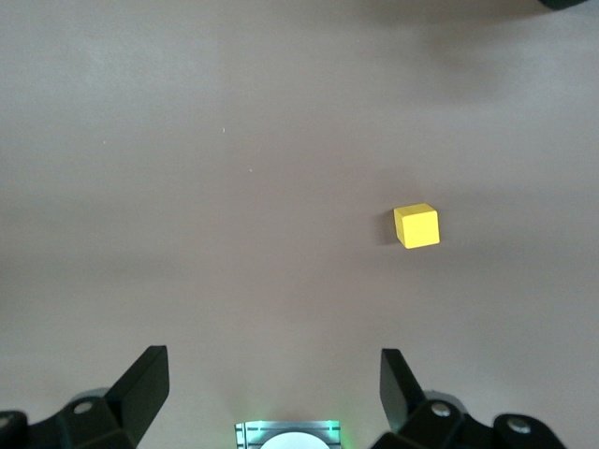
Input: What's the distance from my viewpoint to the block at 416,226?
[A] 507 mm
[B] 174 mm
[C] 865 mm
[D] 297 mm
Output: A
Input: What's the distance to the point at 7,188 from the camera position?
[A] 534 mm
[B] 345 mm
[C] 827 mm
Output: A
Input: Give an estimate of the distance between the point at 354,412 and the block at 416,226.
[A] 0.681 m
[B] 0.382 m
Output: B
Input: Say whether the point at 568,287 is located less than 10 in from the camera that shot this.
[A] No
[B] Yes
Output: A
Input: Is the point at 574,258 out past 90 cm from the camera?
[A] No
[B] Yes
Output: A
